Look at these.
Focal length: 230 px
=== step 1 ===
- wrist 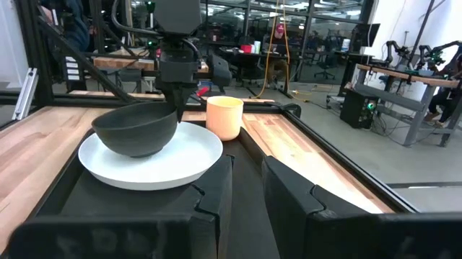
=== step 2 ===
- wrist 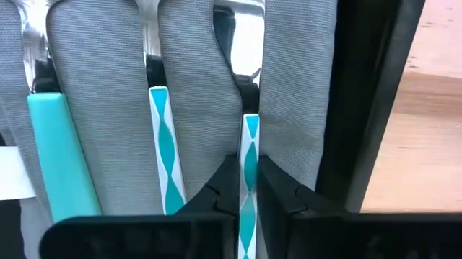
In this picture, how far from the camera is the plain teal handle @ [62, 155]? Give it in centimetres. Approx. 9.3 cm.
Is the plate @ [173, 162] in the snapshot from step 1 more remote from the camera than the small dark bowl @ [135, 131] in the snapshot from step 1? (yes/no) Yes.
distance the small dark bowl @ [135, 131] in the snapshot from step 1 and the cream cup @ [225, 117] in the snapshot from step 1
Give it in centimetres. Approx. 22.3 cm.
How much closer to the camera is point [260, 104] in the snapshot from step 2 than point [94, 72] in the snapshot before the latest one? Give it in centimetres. 56.2 cm.
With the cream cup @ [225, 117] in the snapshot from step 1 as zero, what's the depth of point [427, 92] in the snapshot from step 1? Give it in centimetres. Approx. 184.4 cm.
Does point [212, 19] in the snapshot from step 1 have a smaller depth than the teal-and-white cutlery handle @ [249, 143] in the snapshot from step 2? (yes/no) No.
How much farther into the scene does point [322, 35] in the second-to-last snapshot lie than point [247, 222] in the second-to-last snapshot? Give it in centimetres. Approx. 398.6 cm.
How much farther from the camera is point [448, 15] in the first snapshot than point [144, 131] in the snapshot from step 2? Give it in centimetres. 298.6 cm.
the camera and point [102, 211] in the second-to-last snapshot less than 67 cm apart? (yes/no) Yes.
